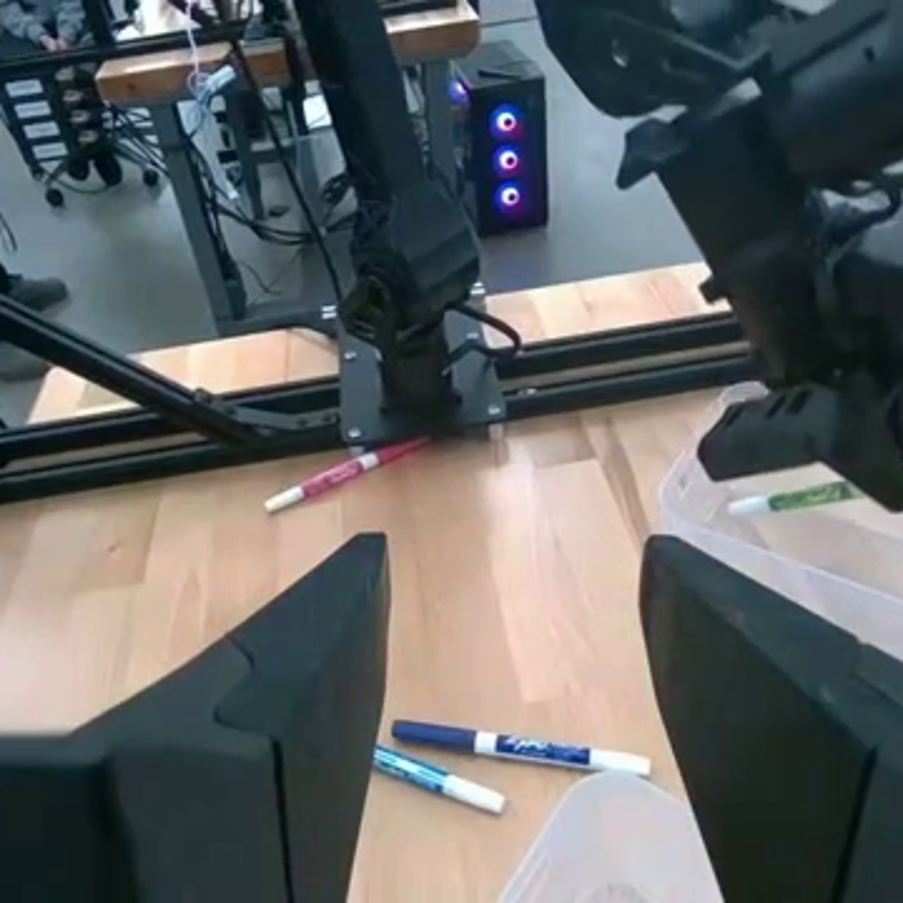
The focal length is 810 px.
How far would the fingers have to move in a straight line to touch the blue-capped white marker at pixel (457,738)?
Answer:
356 millimetres
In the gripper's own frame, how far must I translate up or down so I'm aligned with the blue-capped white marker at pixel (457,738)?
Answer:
248 millimetres down
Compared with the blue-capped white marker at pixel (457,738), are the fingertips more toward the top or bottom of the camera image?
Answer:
top
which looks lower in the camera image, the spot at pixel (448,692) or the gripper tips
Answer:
the spot at pixel (448,692)
